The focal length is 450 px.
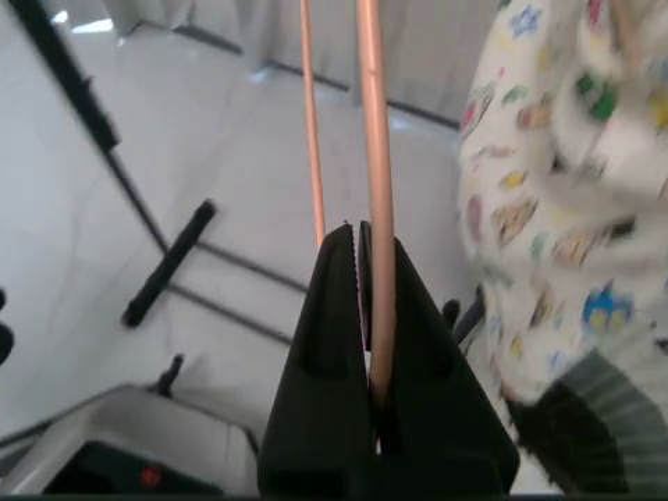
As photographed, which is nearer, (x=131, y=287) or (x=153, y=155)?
(x=131, y=287)

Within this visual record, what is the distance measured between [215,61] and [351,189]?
735mm

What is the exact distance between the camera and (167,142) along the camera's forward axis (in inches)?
56.67

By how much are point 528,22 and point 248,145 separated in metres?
1.106

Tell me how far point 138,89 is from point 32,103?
356 millimetres

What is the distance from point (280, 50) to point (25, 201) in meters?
0.951

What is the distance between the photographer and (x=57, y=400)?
1.051 m

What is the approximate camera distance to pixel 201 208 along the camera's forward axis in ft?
4.200

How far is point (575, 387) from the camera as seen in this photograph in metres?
0.912

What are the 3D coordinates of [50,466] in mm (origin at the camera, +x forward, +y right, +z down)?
(704, -456, 349)

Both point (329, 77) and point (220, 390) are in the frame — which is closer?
point (220, 390)

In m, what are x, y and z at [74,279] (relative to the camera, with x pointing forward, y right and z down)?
(1.203, -0.708, 0.078)

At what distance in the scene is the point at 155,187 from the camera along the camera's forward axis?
1.358 m

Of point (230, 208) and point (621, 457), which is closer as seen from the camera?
point (621, 457)

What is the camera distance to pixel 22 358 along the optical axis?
3.572ft

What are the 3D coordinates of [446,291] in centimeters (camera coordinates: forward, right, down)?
(122.9, 30.2, 11.1)

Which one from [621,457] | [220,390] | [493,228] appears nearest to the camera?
[493,228]

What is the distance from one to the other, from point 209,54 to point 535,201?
1.535 meters

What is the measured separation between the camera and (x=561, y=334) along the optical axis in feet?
1.293

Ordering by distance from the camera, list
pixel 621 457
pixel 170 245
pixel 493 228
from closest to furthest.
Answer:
pixel 493 228
pixel 621 457
pixel 170 245

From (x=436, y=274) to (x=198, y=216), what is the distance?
0.686m

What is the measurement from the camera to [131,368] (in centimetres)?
109.8

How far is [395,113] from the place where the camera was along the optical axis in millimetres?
1528
